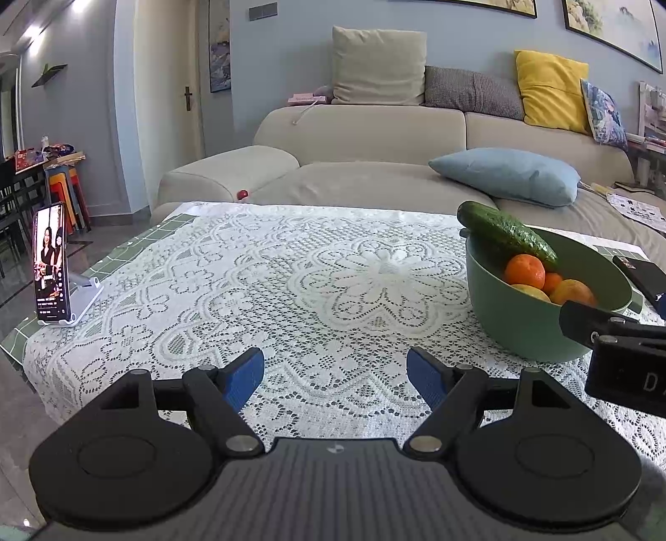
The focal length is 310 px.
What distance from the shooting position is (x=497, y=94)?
1131 mm

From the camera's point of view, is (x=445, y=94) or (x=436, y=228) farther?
(x=445, y=94)

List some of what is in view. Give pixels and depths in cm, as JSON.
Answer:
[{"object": "bowl", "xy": [518, 320], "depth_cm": 22.5}, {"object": "stand", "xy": [83, 300], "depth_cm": 35.3}]

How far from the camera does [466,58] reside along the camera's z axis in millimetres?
1176

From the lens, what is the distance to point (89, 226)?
2059 mm

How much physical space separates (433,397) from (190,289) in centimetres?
36.2

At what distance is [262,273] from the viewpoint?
16.83 inches

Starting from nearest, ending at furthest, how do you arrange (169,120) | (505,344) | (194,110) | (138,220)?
(505,344)
(138,220)
(169,120)
(194,110)

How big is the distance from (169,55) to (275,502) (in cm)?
317.9

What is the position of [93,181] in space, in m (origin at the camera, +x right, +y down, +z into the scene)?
(-1.986, -0.751, 1.954)

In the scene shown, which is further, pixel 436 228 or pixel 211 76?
pixel 211 76

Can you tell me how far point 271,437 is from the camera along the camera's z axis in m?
0.20

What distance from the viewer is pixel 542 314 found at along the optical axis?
205mm

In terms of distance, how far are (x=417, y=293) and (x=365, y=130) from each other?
1.12m

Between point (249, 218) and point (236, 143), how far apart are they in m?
1.25

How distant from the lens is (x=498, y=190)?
77.9 centimetres

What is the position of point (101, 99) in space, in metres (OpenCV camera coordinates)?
(-1.755, -1.310, 1.616)

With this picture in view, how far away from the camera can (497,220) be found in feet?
0.98
